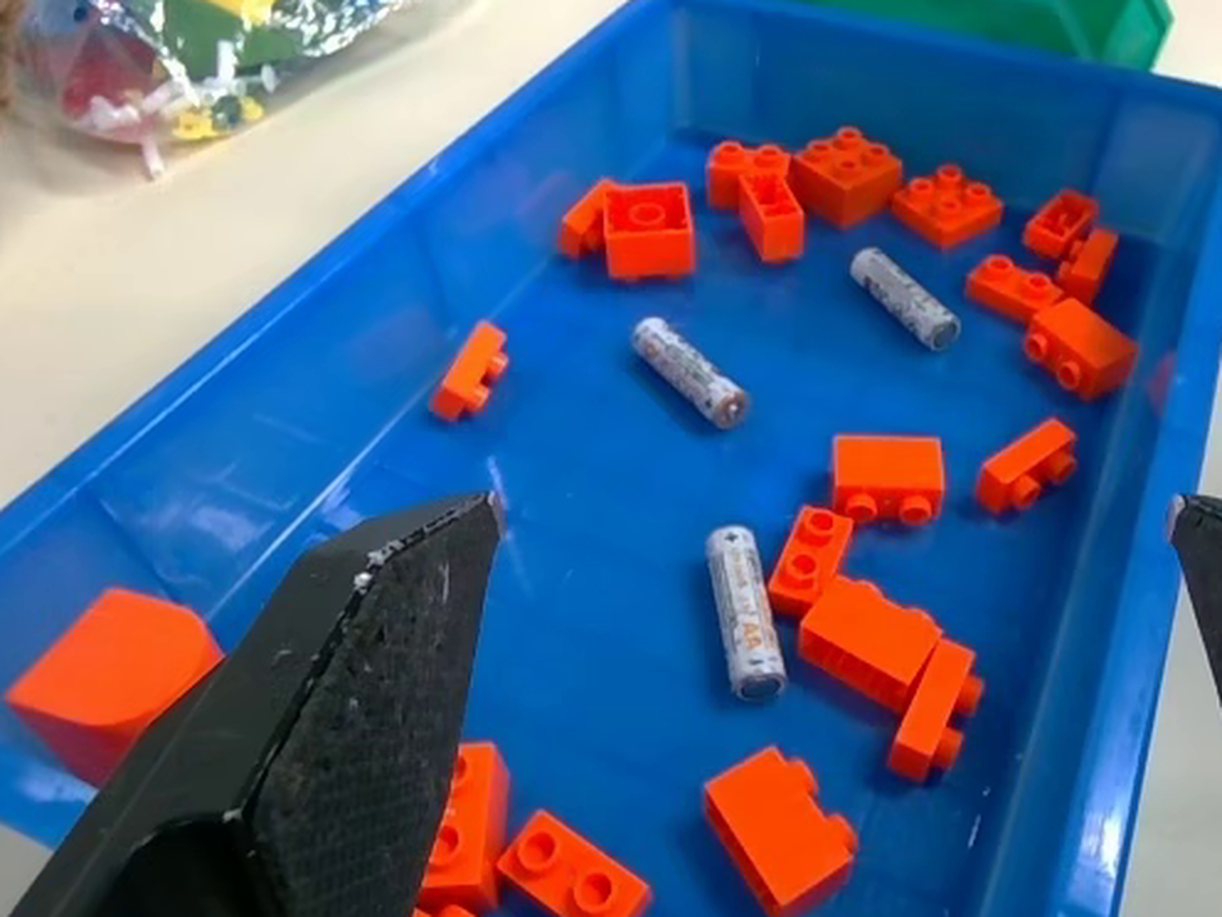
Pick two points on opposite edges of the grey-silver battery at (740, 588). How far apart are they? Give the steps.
Actual size ≈ 4.6 cm
Edge pixels: (728, 526), (762, 700)
Apparent size = √((762 − 728)² + (700 − 526)²) = 177 px
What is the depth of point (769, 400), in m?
0.31
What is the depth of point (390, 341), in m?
0.28
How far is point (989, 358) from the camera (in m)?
0.32
